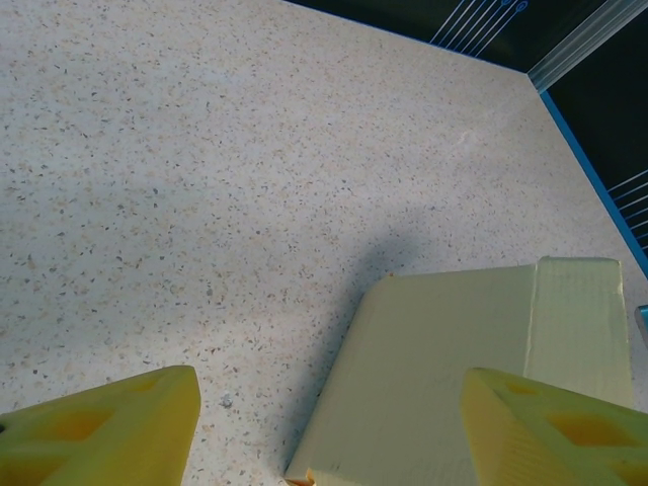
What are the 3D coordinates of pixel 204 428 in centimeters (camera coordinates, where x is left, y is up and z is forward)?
(7.1, -11.0, 23.1)

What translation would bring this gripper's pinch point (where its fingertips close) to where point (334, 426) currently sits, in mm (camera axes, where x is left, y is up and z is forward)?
(-5, -72, 133)

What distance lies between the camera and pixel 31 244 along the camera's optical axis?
231 mm

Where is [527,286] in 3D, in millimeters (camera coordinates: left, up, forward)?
(-115, -25, 221)

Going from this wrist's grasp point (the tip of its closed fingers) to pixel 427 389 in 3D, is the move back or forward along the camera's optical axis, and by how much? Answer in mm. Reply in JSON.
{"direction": "forward", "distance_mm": 117}

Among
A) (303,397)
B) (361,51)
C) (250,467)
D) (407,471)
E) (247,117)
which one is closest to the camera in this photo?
(407,471)

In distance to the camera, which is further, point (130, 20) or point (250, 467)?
point (130, 20)

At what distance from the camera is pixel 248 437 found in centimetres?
24.0

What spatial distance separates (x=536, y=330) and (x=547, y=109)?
0.64 m

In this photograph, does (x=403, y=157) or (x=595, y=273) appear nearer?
(x=595, y=273)

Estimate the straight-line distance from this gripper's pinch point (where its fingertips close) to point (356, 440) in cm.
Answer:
13.9

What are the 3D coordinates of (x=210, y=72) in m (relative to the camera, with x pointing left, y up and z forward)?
(0.104, 0.156, 0.359)

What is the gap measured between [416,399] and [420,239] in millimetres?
205

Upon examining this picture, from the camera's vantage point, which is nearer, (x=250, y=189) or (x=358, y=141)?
(x=250, y=189)

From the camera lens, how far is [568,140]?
0.70 m

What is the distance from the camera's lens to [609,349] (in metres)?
0.18

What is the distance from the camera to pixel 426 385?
21.3 centimetres

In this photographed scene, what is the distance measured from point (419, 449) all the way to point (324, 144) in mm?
282

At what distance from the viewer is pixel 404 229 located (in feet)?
1.27

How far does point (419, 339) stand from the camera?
9.43 inches

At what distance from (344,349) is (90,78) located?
0.28 m

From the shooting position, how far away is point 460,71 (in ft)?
1.97

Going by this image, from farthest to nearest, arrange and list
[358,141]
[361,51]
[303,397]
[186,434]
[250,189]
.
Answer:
[361,51] > [358,141] > [250,189] > [303,397] > [186,434]

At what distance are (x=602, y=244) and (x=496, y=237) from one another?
0.780 ft

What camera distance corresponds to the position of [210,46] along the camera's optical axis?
37.3 cm

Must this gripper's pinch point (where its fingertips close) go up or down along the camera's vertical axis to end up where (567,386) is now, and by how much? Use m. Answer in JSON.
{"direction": "down", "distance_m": 0.030}
